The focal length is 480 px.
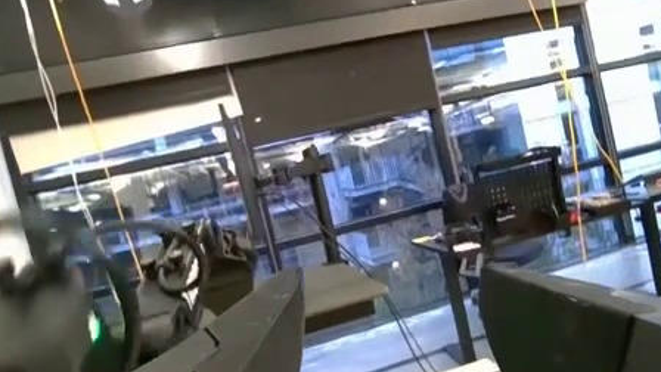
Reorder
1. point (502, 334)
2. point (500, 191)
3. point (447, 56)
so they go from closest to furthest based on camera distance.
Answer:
point (502, 334)
point (500, 191)
point (447, 56)

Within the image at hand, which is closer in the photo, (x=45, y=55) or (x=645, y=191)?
(x=645, y=191)

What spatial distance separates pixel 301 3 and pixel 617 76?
288.7cm

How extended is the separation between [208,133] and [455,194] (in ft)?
6.273

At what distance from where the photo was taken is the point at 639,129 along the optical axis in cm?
423.4

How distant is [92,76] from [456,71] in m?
2.731

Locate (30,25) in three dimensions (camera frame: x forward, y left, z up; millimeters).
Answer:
(3354, 2046, 1091)

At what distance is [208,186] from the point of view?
3.646 m

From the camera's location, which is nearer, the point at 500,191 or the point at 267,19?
the point at 500,191

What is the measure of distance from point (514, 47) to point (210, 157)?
2.634 m

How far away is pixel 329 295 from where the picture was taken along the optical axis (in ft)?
3.924

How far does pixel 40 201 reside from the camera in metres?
3.467

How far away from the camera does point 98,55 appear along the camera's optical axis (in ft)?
11.211

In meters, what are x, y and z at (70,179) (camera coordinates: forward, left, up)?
(3.490, 1.865, 0.046)

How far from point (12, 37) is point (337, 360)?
3161mm

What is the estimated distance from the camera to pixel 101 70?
3402 millimetres

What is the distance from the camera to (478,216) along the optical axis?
2.418 m

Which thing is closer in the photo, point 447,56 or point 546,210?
point 546,210

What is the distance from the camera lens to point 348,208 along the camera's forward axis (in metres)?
3.709

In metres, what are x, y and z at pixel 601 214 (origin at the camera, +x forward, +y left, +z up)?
(2.503, -1.463, -0.155)

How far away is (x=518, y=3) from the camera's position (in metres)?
3.892

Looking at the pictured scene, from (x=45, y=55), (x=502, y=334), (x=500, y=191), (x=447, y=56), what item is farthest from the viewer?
(x=447, y=56)

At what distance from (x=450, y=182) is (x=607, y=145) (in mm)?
1530
